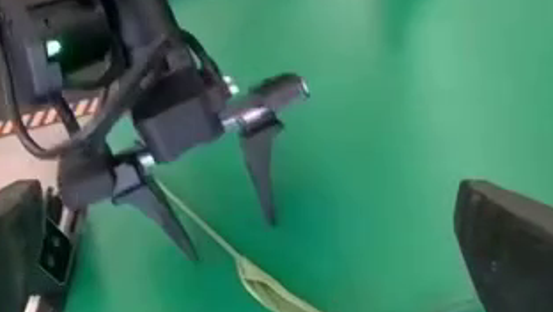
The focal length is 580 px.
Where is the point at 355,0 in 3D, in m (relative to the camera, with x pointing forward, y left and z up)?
(0.619, -0.083, 0.167)

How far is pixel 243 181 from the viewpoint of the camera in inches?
19.11

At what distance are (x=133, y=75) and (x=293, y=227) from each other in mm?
168

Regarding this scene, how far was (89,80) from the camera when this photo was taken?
341 mm

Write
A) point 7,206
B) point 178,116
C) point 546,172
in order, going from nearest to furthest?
point 7,206 → point 178,116 → point 546,172

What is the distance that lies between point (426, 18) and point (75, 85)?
1.186ft

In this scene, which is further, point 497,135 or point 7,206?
point 497,135

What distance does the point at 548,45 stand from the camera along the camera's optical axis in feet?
1.625

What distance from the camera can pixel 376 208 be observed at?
17.03 inches

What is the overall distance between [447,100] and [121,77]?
10.55 inches

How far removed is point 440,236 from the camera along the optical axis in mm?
402

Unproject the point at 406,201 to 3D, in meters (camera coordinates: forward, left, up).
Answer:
(0.430, -0.091, -0.031)

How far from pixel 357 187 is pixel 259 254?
0.090 meters

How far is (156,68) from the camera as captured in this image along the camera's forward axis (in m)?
0.367

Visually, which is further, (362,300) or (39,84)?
(362,300)

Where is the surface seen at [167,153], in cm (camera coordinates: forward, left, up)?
(37.2, 7.2, 0.2)

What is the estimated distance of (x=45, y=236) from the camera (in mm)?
442

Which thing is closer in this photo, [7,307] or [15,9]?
[7,307]

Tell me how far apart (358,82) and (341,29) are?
8.8 centimetres

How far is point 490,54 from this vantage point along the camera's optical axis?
0.508 metres

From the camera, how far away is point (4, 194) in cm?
9.0

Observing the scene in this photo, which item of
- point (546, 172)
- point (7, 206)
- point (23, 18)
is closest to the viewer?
point (7, 206)

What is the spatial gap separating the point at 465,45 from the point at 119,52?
315 millimetres
